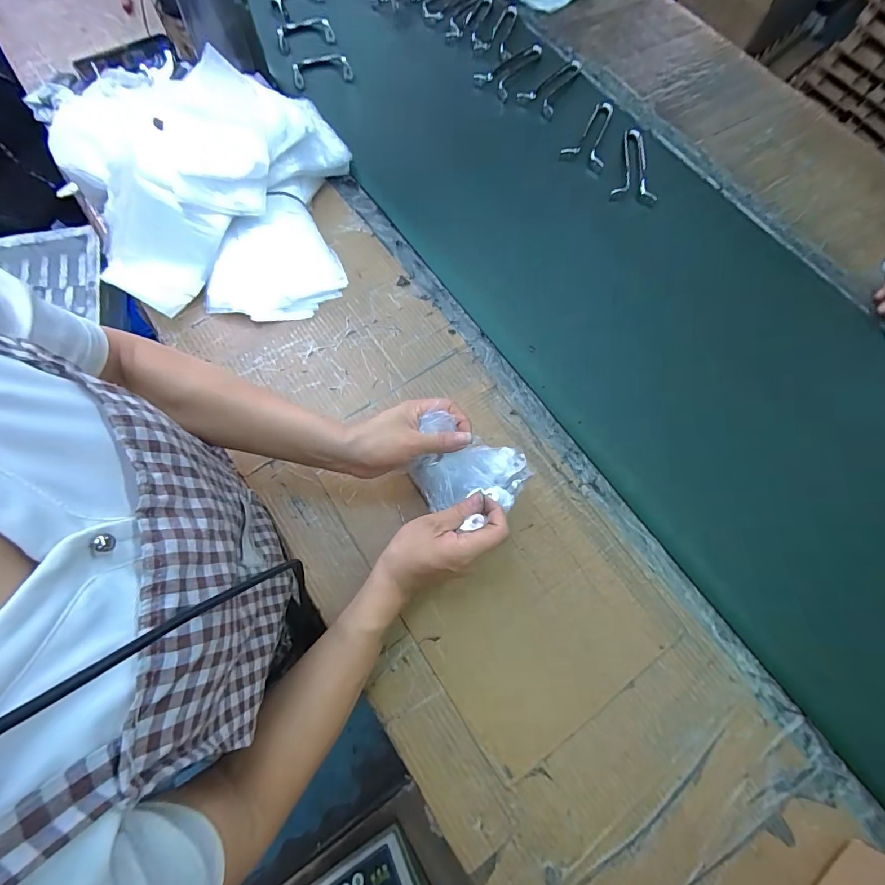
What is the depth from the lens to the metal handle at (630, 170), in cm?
66.5
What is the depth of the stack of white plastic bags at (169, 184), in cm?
52.7
